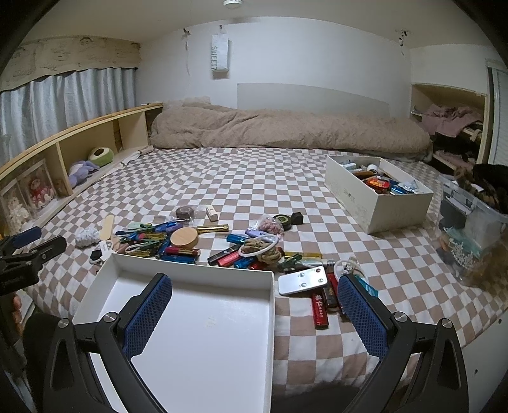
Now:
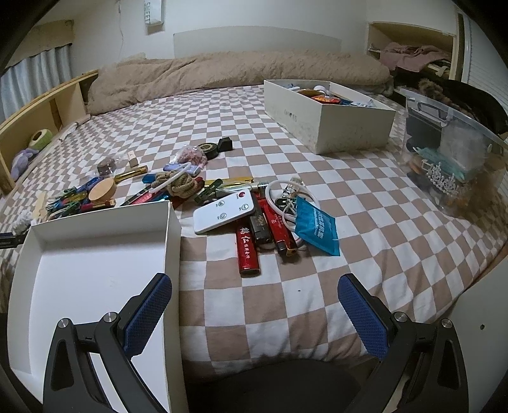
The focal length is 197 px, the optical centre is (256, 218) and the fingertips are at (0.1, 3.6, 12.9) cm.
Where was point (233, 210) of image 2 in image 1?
[311, 282]
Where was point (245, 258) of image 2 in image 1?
[319, 317]
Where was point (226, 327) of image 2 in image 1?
[303, 361]
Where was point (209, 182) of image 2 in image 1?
[288, 253]
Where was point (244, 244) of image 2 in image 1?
[319, 307]
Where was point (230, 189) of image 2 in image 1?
[306, 263]
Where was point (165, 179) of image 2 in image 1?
[256, 247]
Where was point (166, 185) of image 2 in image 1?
[259, 253]
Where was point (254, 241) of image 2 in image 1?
[325, 305]
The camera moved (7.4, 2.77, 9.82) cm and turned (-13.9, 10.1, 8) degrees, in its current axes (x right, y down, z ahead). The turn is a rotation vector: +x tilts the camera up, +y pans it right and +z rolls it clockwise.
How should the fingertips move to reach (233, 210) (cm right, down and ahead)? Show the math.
In image 1: (311, 282)
Lens distortion: too large to triangulate
Estimated depth ~ 24.3 cm
Right of the camera = (x - centre x) * depth / focal length = (233 - 256) * 24.3 / 197 = -2.8 cm
Down from the camera = (y - centre y) * depth / focal length = (210 - 218) * 24.3 / 197 = -1.0 cm
Offset = (right, down, depth) - fingertips = (-2.8, -1.0, 24.3) - (0.1, 3.6, 12.9) = (-2.9, -4.6, 11.4) cm
Would the fingertips close on that exact spot? no
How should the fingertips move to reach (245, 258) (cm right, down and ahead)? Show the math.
In image 1: (319, 317)
Lens distortion: too large to triangulate
Estimated depth ~ 20.4 cm
Right of the camera = (x - centre x) * depth / focal length = (245 - 256) * 20.4 / 197 = -1.1 cm
Down from the camera = (y - centre y) * depth / focal length = (258 - 218) * 20.4 / 197 = 4.1 cm
Offset = (right, down, depth) - fingertips = (-1.1, 4.1, 20.4) - (0.1, 3.6, 12.9) = (-1.2, 0.5, 7.5) cm
Would the fingertips close on that exact spot? no
